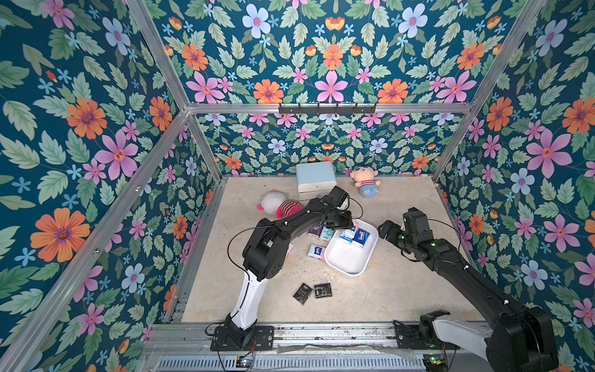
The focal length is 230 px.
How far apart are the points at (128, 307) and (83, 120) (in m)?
0.541
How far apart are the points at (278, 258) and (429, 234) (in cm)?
42.8
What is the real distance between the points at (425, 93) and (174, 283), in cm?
127.3
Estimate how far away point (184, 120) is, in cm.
93.2
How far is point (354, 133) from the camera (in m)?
1.073
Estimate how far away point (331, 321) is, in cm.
79.6
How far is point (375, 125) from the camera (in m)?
1.038
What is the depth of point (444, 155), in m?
1.141
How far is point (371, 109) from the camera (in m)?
0.933
